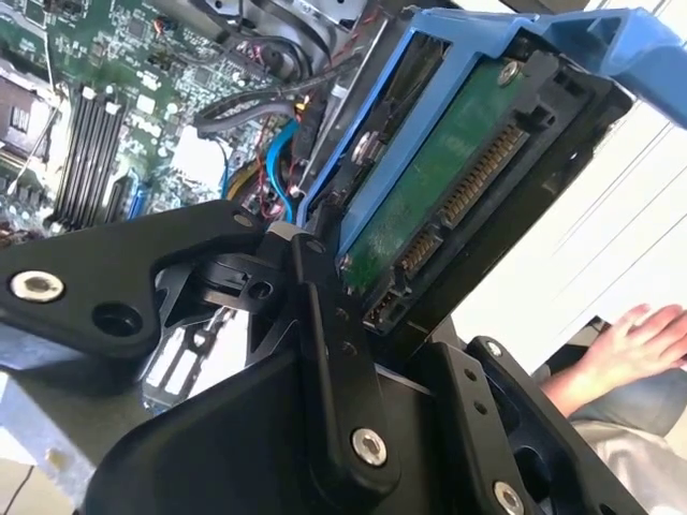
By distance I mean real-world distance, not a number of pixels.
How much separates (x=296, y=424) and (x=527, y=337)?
0.472 m

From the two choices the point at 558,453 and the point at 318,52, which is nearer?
the point at 558,453

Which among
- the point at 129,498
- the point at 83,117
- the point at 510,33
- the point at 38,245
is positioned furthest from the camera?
the point at 83,117

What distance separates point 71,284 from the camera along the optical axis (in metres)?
0.068

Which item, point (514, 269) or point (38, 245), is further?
point (514, 269)

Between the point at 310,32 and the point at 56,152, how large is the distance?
0.260 metres

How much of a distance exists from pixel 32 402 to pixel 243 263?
0.051 m

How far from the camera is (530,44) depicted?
9.4 centimetres

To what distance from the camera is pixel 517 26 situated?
0.095 m

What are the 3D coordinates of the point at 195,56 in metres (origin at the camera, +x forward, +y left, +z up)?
(0.346, 0.120, 0.164)

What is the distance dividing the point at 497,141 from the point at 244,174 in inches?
10.51

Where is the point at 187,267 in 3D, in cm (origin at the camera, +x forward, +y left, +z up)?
(9.8, 3.6, -0.3)

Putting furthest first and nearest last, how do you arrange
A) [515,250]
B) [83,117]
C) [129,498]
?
[515,250] → [83,117] → [129,498]

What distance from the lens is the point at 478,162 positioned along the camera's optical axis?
3.67 inches

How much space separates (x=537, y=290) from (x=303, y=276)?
41.4 centimetres

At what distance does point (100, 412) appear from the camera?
0.209 feet

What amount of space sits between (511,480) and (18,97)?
465mm

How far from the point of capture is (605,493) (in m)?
0.084

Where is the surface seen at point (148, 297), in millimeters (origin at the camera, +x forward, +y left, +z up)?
(73, 34, -7)

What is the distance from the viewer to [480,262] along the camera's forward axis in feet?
0.319

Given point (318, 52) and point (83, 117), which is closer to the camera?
point (318, 52)

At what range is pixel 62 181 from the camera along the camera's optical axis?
0.406 m

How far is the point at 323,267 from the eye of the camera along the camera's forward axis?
0.350 ft
